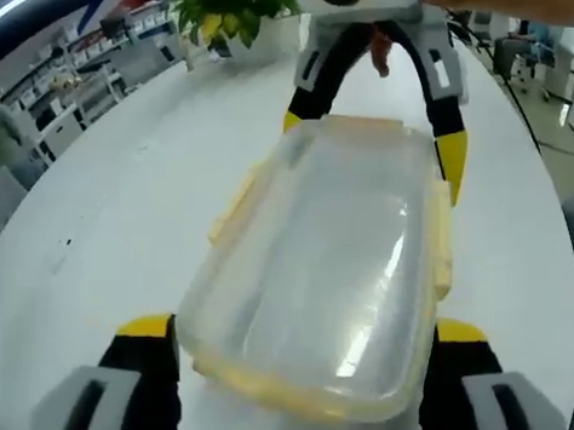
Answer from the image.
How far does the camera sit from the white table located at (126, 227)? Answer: around 26.5 centimeters
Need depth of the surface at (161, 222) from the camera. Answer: around 25.7 centimeters
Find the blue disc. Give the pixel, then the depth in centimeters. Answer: I'd need a view that shows the blue disc, and this one doesn't.
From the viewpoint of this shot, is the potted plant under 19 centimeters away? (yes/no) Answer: no
